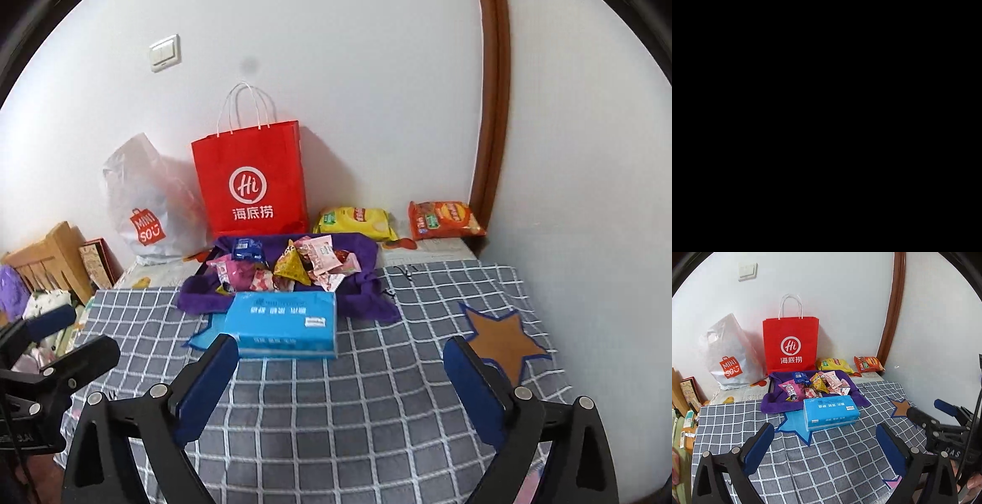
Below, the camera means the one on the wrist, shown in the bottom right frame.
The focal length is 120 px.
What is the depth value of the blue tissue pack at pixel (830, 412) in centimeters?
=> 33.4
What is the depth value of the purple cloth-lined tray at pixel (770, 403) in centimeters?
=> 35.9
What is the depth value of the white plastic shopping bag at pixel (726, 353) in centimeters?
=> 35.2
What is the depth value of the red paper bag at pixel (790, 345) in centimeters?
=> 49.4
